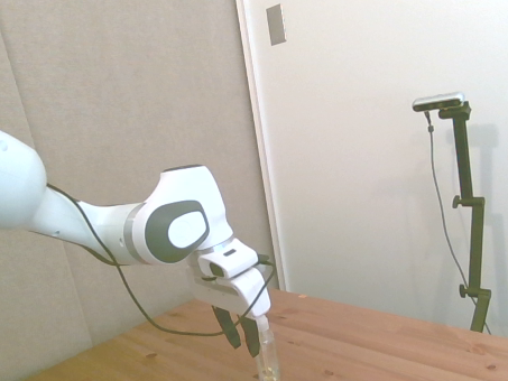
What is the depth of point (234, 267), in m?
0.678
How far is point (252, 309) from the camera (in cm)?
68.9
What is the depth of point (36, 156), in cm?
49.1
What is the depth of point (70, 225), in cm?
62.3
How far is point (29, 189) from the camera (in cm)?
47.3
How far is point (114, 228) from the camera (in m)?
0.643
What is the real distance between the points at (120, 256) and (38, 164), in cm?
20.0
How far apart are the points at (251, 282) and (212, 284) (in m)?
0.106
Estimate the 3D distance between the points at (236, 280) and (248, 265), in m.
0.031
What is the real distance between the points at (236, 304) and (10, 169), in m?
0.378
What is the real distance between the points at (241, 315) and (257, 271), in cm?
9.1
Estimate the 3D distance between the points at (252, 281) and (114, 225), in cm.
21.8
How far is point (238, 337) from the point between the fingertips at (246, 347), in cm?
3.4
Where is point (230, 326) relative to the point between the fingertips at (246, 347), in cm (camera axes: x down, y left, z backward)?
-3.6, 3.0, -1.2
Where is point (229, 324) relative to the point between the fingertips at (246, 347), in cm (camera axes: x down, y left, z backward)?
-4.1, 3.2, -1.0
